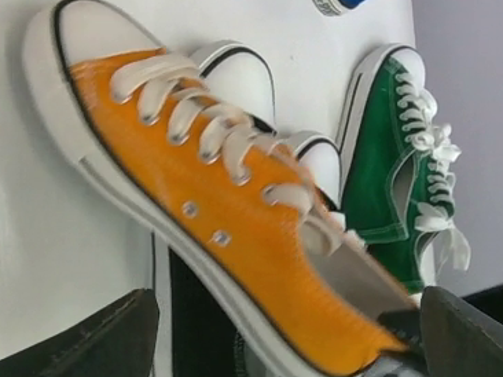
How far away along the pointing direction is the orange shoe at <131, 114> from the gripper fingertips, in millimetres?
~122 millimetres.
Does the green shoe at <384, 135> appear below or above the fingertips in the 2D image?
Above.
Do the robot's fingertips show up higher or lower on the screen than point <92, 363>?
Higher.
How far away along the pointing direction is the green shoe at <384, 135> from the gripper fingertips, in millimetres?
~322 millimetres.
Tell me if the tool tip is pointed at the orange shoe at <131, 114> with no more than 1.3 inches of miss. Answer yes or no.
No.
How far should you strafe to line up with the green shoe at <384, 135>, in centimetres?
Right: 9.2 centimetres.
